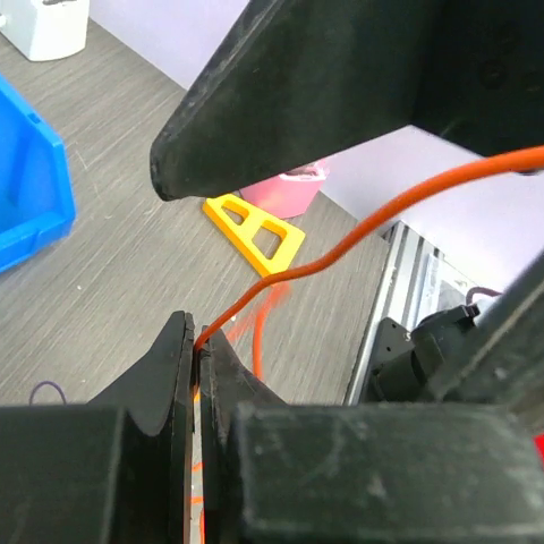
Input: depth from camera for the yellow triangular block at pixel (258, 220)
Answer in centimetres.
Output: 60.3 centimetres
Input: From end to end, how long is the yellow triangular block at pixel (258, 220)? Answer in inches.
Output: 4.7 inches
